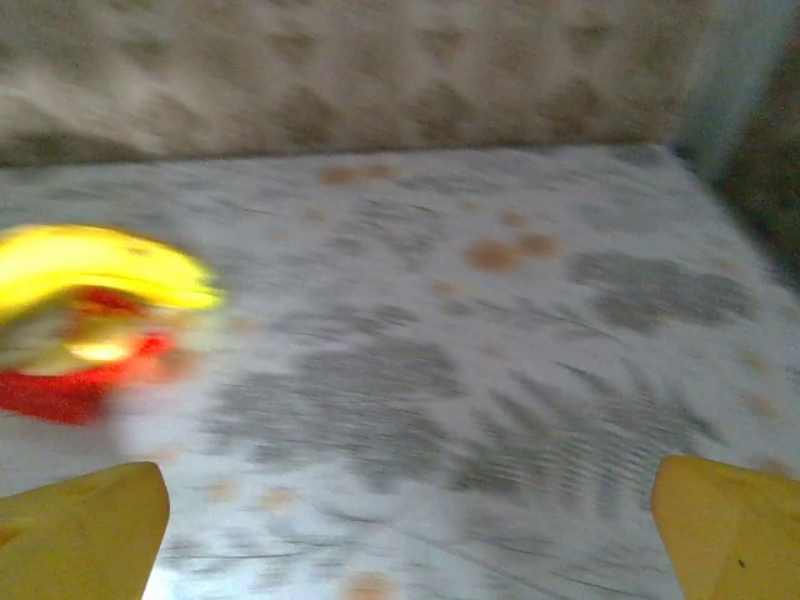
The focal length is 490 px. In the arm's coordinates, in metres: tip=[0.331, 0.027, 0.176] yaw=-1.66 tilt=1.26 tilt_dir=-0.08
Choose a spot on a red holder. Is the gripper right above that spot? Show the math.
Red holder: at (63, 381)
Spot straight below the gripper: below the image
Error right in the image ≈ -0.189 m
Error up in the image ≈ 0.121 m
Image right, in the arm's axes = (cos(yaw), sin(yaw)) = (cos(-1.66), sin(-1.66)) = (-0.089, -0.996)
Image up, in the arm's axes = (-sin(yaw), cos(yaw)) = (0.996, -0.089)
Move = error right × image right + error up × image up = -0.189 × (-0.089, -0.996) + 0.121 × (0.996, -0.089) = (0.137, 0.177) m
Goal = tip + move = (0.331, 0.027) + (0.137, 0.177) = (0.468, 0.204) m
Length of the move = √(0.137² + 0.177²) = 0.224 m
Lined up (within 0.02 m)? 0.224 ≥ 0.02, so no
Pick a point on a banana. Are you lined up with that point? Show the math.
Banana: at (101, 263)
Spot straight below the gripper: below the image
Error right in the image ≈ -0.196 m
Error up in the image ≈ 0.203 m
Image right, in the arm's axes = (cos(yaw), sin(yaw)) = (cos(-1.66), sin(-1.66)) = (-0.089, -0.996)
Image up, in the arm's axes = (-sin(yaw), cos(yaw)) = (0.996, -0.089)
Move = error right × image right + error up × image up = -0.196 × (-0.089, -0.996) + 0.203 × (0.996, -0.089) = (0.220, 0.177) m
Goal = tip + move = (0.331, 0.027) + (0.220, 0.177) = (0.551, 0.204) m
Length of the move = √(0.220² + 0.177²) = 0.282 m
Lined up (within 0.02 m)? 0.282 ≥ 0.02, so no
